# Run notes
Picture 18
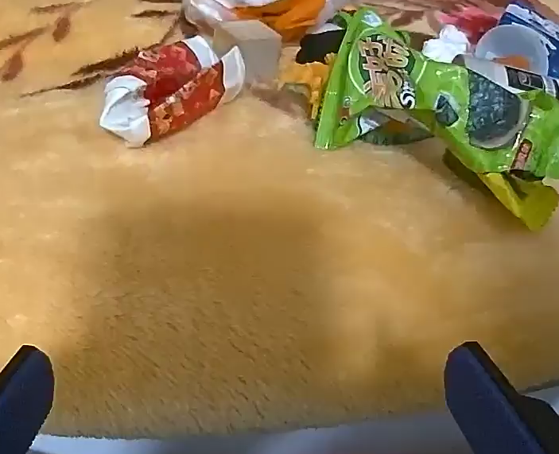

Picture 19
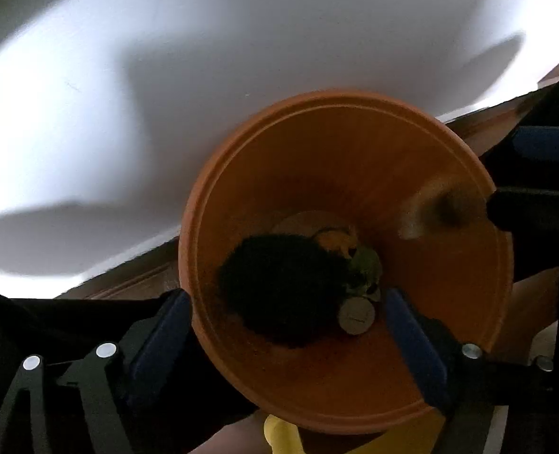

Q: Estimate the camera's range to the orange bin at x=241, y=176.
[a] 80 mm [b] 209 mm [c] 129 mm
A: b
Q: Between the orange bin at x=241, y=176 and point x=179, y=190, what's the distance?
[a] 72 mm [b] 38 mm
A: a
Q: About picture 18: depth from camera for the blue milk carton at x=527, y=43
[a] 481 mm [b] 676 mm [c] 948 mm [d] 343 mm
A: d
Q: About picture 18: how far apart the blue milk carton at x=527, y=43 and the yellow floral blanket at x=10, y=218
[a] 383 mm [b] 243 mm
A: a
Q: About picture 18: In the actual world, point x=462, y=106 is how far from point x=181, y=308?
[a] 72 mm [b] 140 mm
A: b
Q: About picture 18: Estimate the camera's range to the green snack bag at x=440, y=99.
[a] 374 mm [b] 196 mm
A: b
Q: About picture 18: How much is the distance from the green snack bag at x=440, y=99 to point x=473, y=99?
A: 15 mm
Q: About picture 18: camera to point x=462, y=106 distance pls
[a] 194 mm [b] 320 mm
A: a
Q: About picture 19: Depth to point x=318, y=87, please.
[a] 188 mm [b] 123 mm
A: a
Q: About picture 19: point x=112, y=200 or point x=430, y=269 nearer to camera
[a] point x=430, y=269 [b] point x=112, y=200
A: b
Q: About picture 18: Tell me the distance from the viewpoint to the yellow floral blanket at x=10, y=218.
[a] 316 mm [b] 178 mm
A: b
